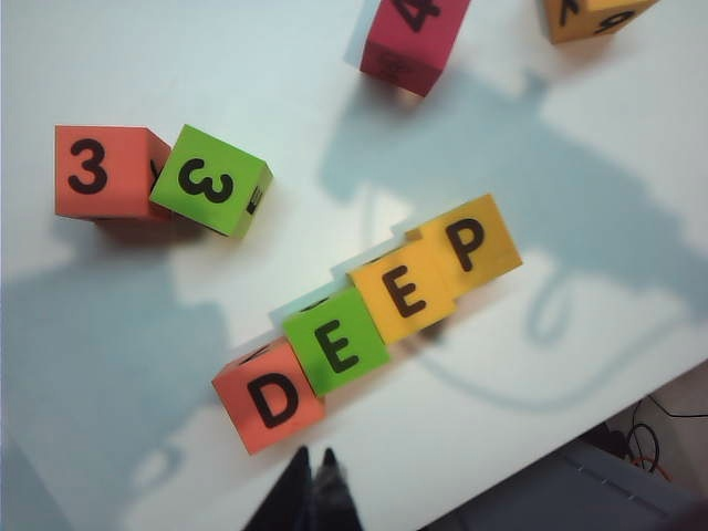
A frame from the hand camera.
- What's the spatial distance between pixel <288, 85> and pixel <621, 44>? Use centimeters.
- 24.3 cm
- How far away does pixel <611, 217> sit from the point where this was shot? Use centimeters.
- 36.9 cm
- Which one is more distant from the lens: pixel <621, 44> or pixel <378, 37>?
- pixel <621, 44>
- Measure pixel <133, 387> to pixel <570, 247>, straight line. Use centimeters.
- 32.1 cm
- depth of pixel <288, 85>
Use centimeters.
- 34.6 cm
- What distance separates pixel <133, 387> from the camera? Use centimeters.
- 34.0 cm
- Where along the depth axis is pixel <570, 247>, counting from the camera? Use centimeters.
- 36.7 cm
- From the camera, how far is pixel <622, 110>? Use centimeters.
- 36.8 cm
